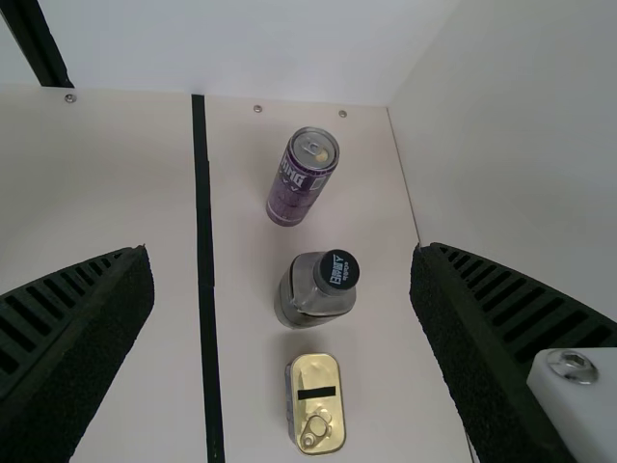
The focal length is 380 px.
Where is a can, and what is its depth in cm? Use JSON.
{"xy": [309, 161], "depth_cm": 39.4}
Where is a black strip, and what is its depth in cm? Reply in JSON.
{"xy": [24, 18], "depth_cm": 42.0}
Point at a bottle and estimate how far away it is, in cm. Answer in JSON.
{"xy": [315, 294], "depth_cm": 35.7}
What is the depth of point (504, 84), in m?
0.417
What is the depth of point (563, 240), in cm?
36.1
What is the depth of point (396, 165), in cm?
61.5
